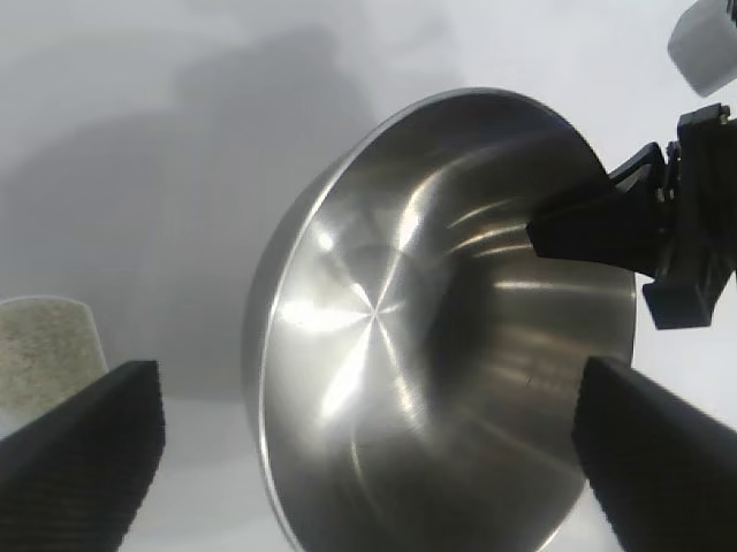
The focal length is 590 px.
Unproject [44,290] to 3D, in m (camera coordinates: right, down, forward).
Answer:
(-0.172, 0.017, 0.308)

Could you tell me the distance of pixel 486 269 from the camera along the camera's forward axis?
0.34 meters

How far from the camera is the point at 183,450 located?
346mm

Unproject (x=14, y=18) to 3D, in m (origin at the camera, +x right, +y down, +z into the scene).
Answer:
(-0.182, -0.120, 0.300)

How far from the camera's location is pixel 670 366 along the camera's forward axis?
49.1 cm

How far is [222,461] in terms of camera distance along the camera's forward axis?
35.7cm

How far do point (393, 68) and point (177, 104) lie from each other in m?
0.14

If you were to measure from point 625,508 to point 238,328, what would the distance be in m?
0.28

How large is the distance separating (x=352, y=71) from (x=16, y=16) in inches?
7.26

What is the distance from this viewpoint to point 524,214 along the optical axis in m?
0.32

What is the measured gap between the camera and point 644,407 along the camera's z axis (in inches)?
3.81

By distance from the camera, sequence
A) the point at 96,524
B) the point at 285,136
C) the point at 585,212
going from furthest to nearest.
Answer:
the point at 285,136, the point at 585,212, the point at 96,524

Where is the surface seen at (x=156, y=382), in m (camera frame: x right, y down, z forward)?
(-0.044, 0.025, 0.120)

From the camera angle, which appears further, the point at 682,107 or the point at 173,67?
the point at 682,107

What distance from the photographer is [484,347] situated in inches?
13.48

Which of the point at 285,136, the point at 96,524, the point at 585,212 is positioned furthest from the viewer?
the point at 285,136

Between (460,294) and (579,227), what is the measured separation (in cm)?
8.2

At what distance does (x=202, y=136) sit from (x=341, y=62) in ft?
0.33

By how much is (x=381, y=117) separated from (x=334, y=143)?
3.7 centimetres

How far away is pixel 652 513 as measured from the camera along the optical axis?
9.5cm

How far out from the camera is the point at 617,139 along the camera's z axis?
1.536 ft

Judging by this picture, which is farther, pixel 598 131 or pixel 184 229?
pixel 598 131

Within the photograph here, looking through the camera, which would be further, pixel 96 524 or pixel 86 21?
pixel 86 21
